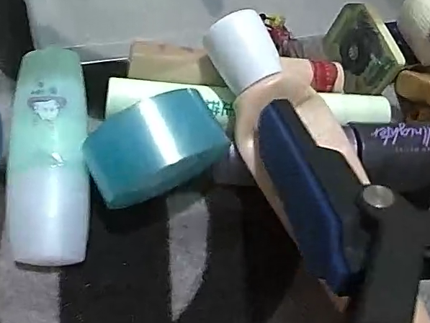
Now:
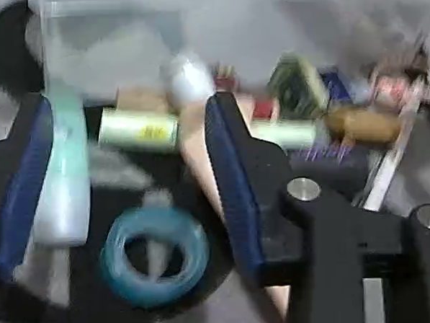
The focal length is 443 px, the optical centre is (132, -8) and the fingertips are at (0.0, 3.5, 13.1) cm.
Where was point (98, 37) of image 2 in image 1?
out of view
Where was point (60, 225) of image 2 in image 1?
[49, 232]
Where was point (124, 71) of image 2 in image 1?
[142, 21]
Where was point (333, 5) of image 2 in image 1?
out of view
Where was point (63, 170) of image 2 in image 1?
[55, 154]
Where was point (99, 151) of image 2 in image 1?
[104, 129]
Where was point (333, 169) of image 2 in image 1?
[418, 155]
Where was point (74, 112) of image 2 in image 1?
[69, 77]
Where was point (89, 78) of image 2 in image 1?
[93, 27]
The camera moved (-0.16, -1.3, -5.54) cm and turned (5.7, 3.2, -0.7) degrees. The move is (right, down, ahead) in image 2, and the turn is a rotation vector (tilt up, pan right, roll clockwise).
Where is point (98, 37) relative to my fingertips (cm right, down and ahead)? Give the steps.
In image 1: out of view, so can't triangulate
Estimated depth ≈ 19.2 cm
Right of the camera = (x − centre x) × depth / focal length = (98 − 132) × 19.2 / 443 = -1.5 cm
Down from the camera = (y − centre y) × depth / focal length = (37 − (-8)) × 19.2 / 443 = 2.0 cm
From the fingertips = (right, down, depth) − fingertips = (-1.5, 2.0, 19.2) − (0.0, 3.5, 13.1) = (-1.5, -1.5, 6.1) cm
If I closed now, would that point be between the fingertips? no
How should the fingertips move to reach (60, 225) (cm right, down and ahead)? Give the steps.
In image 1: (49, 232)
Lens distortion: large, but it has little effect on this depth
Without the rotation = (49, 232) rotated by (-5.7, -3.2, 0.7) degrees = (14, 295)
Disparity in y = 295 − 225 = 70 px
Pixels from centre = 295 − (-8) = 303 px
Depth = (focal length × move down − pixels from centre × move ahead) / disparity = (443 × (-1.3) − 303 × (-5.54)) / 70 = (-575.9 − (-1678.62)) / 70 = 1102.72 / 70 = 15.8 cm
Right of the camera ≈ -2.9 cm
Down from the camera ≈ 9.3 cm
From the fingertips = (right, down, depth) − fingertips = (-2.9, 9.3, 15.8) − (0.0, 3.5, 13.1) = (-2.9, 5.8, 2.7) cm
If I closed now, would that point be between the fingertips? no
